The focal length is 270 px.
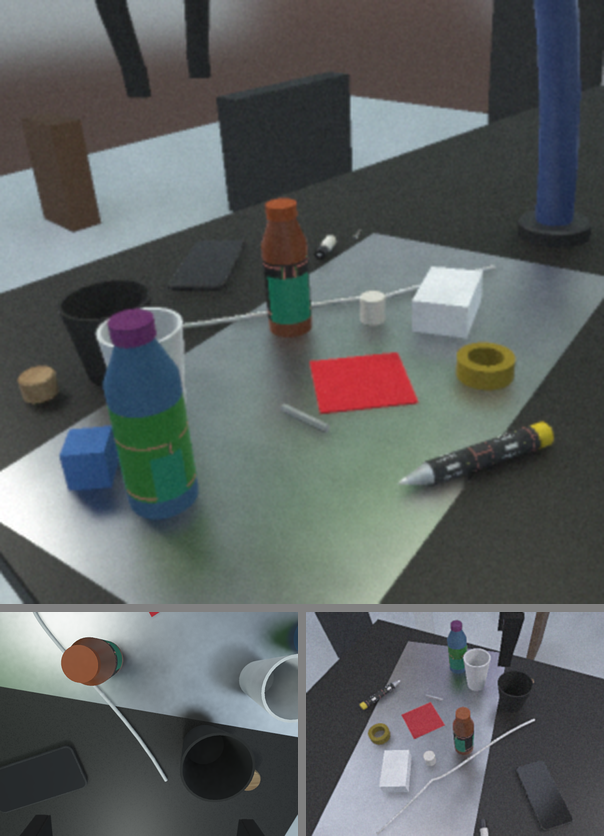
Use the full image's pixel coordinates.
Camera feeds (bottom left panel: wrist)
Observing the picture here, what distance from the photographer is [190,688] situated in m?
0.357

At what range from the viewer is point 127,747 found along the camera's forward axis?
37.9 cm

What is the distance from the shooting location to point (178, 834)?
0.417 m

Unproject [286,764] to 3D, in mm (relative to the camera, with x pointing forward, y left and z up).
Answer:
(386, -198, -58)

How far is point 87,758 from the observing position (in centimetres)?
38.4

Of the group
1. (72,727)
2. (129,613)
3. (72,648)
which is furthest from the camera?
(72,727)

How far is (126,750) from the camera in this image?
0.381 m

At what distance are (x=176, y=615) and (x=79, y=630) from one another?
122mm

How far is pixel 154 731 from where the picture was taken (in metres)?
0.373

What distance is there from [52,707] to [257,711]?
27.9cm

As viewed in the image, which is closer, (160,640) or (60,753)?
(160,640)

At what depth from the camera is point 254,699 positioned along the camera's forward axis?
0.297 meters

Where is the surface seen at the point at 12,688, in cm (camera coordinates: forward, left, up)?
(35.7, 18.3, 4.7)

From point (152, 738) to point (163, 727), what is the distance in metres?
0.021

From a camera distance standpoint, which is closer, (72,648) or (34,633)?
(72,648)

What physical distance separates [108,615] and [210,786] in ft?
0.815

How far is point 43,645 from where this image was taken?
34.2 cm

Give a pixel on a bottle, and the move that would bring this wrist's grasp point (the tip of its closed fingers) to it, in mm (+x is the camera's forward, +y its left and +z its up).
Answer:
[91, 661], offset (95, 44, 101)

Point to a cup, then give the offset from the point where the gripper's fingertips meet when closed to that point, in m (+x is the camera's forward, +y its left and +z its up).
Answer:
[275,686], offset (0.222, -0.164, 0.099)
